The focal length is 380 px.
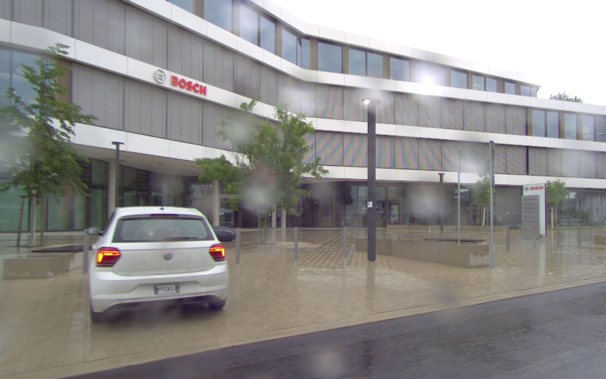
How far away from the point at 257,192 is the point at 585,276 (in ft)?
36.1

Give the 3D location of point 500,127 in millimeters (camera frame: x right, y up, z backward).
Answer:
(21615, 6455, -41236)

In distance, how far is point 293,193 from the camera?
16.5 metres

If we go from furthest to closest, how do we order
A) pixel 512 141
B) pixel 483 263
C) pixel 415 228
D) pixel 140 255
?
pixel 512 141
pixel 415 228
pixel 483 263
pixel 140 255

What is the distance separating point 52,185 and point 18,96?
11.1ft

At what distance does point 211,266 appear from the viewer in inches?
199

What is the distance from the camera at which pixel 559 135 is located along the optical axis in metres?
42.9

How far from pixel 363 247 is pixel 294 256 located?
3.70m

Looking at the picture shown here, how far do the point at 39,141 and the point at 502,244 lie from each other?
17.9 metres

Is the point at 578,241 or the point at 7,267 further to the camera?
the point at 578,241

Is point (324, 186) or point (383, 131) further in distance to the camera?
point (324, 186)

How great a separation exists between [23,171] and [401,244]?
13.0m

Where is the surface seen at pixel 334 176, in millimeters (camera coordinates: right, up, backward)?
(3001, 1212, -36034)

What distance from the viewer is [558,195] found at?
108ft

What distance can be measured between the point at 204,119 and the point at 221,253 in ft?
76.9

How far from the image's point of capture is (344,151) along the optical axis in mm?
36323

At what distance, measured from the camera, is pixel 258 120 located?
16162 mm

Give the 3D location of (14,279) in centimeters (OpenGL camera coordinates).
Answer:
(-567, -171, -768)

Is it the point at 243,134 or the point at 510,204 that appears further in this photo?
the point at 510,204

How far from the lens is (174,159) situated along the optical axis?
86.9ft

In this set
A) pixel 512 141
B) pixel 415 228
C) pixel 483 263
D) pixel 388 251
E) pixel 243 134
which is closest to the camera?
pixel 483 263

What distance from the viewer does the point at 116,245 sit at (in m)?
4.60

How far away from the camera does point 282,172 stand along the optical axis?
15.4 meters
